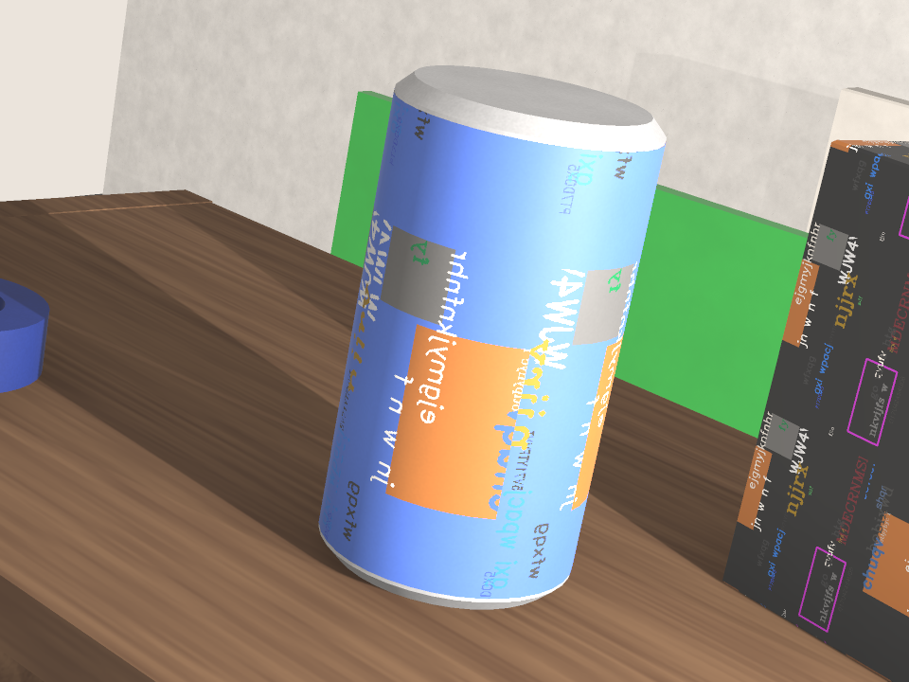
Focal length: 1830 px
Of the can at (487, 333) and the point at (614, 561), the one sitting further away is the point at (614, 561).
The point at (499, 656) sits 16.7 inches from the camera.
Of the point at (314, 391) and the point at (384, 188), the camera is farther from the point at (314, 391).
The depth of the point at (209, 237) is 28.4 inches.
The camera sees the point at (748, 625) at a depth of 18.4 inches.
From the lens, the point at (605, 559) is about 19.3 inches away.
